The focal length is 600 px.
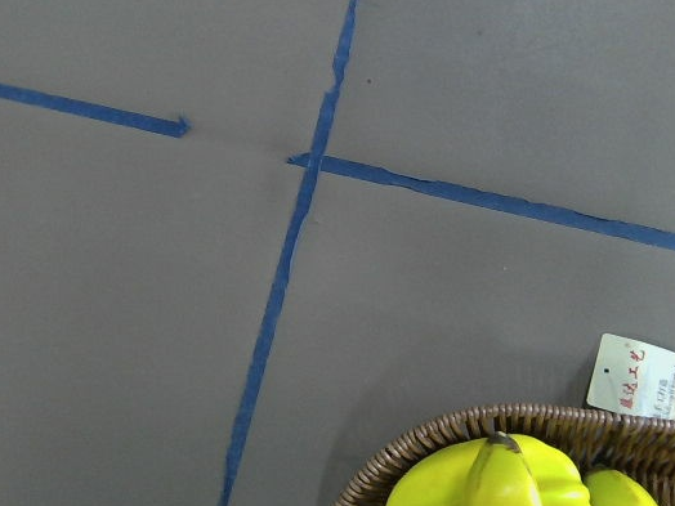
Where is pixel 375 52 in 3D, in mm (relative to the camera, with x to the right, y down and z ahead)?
(24, -127, 375)

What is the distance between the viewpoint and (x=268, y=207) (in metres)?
0.377

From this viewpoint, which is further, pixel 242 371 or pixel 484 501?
pixel 242 371

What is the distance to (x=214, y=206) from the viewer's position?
15.07 inches

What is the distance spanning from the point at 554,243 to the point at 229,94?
224 mm

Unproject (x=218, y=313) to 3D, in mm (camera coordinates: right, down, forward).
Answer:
(-75, 38, 378)

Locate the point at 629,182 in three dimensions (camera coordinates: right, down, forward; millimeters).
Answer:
(171, -42, 348)

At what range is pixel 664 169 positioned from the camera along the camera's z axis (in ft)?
1.134

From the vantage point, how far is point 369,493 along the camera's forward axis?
319 mm

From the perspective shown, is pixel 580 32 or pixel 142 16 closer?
pixel 580 32

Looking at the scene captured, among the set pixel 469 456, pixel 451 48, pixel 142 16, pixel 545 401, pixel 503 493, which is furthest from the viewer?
pixel 142 16

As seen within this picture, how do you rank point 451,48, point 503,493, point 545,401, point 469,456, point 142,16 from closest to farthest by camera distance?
point 503,493, point 469,456, point 545,401, point 451,48, point 142,16

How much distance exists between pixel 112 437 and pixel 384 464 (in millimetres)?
181

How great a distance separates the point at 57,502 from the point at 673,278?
15.78 inches

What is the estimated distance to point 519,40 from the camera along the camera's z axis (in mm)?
362

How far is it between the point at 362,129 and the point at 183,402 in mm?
205

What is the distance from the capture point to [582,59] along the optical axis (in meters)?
0.356

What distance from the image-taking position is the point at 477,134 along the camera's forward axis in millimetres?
362

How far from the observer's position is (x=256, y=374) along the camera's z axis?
371mm

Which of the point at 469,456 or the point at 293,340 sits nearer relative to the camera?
the point at 469,456

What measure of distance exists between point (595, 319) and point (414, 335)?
105 mm

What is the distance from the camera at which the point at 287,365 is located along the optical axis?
1.210 ft

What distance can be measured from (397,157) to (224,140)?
112 mm
